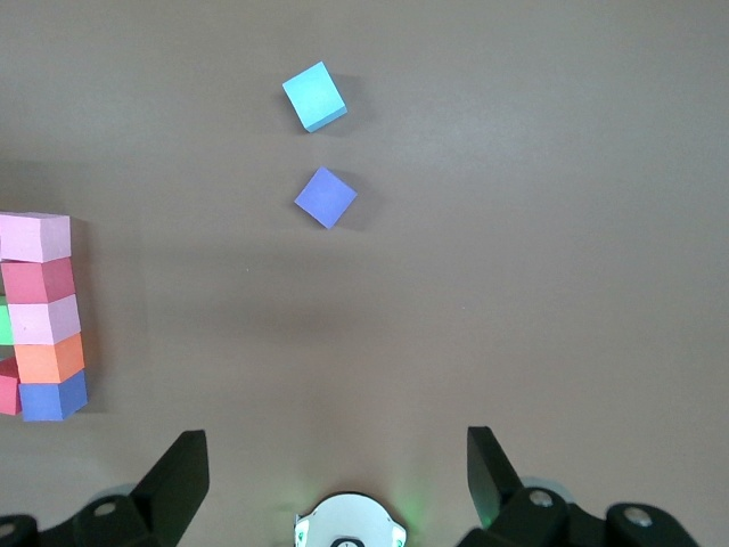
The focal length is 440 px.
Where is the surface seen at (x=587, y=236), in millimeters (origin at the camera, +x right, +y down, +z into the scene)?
(321, -57, 640)

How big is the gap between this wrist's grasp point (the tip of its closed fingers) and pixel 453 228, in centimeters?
51.5

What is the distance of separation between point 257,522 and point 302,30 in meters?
0.786

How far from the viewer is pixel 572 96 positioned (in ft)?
1.971

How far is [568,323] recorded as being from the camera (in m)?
0.668

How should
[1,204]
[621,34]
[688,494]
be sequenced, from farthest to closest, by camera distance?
[688,494] > [1,204] > [621,34]

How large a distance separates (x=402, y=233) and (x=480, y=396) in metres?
0.288

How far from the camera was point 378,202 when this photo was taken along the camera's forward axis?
0.639m

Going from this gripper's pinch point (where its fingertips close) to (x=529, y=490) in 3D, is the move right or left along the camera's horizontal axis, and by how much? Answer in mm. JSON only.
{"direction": "right", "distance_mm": 52}

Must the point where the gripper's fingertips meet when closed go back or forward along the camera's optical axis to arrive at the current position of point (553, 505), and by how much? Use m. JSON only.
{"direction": "back", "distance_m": 0.063}

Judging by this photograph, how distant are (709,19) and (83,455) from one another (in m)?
1.142

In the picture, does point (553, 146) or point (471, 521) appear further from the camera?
point (471, 521)

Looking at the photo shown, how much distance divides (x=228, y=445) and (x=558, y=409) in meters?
0.541

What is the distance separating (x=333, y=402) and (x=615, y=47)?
653mm

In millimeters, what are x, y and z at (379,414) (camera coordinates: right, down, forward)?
(20, 223, 709)

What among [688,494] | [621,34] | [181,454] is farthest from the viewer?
[688,494]

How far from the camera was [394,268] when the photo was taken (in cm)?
65.8

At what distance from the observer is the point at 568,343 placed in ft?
2.214

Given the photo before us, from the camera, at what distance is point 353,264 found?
65.9 centimetres

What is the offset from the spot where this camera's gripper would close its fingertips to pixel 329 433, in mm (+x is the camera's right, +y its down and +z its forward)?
(-50, 199, 554)

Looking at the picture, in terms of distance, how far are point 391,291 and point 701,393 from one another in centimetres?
51.5

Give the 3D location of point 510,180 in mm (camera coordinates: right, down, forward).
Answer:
(205, -135, 627)

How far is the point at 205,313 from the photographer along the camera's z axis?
0.682 metres

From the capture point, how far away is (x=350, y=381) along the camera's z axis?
69.8 cm

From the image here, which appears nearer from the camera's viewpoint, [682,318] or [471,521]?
[682,318]

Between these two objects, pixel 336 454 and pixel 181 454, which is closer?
pixel 181 454

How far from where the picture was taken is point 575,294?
659mm
